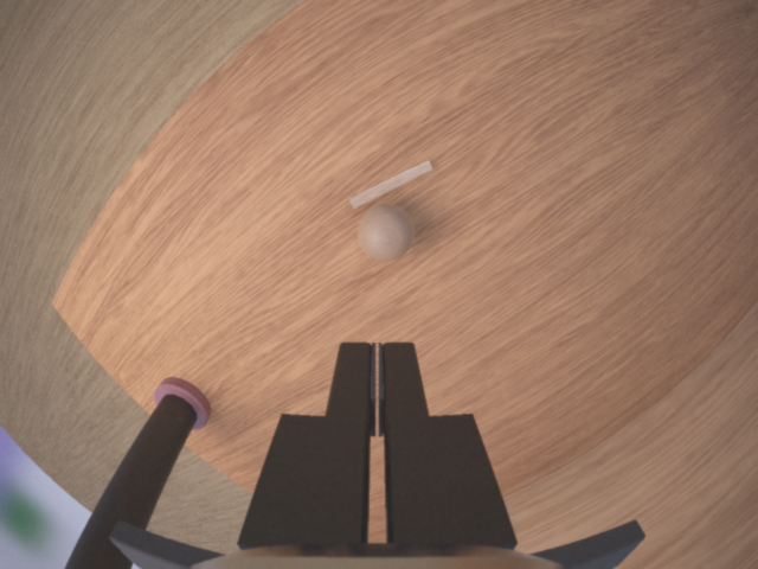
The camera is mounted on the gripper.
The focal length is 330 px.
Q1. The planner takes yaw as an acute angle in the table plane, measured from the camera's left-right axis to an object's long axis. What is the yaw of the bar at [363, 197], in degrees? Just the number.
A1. 27

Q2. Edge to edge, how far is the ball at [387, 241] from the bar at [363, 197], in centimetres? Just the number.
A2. 1.0

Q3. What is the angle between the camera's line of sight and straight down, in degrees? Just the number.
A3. 23

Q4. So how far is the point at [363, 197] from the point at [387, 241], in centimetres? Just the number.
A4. 6.0

